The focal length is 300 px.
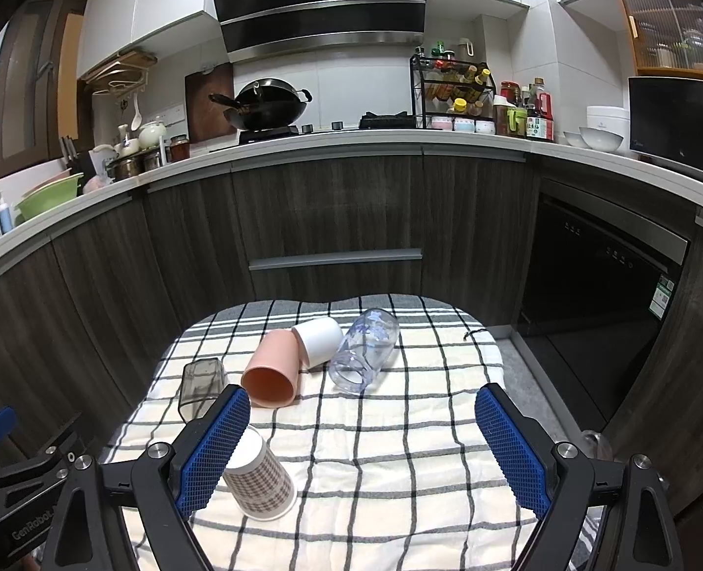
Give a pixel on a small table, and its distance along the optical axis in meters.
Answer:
(407, 458), 0.299 meters

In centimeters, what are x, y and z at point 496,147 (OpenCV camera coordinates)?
(45.9, -45.0, 82.1)

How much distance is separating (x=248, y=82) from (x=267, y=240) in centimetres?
91.6

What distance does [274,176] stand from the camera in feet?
2.89

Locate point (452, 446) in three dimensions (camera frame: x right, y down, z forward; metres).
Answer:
(0.118, 0.187, 0.305)

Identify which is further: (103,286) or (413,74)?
(413,74)

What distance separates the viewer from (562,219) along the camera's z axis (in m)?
0.74

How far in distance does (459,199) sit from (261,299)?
77.2cm

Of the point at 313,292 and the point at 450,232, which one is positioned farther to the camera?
the point at 313,292

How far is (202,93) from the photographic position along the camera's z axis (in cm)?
117.7

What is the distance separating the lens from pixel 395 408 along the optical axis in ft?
1.22

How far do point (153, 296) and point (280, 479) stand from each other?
3.299 feet

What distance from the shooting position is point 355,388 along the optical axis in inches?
15.58

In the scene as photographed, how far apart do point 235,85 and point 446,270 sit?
1332mm

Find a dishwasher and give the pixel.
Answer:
(598, 281)

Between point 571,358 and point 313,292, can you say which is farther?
point 313,292

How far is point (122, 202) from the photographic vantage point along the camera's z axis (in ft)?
2.56

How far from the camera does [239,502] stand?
23.0cm

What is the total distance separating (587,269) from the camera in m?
0.64
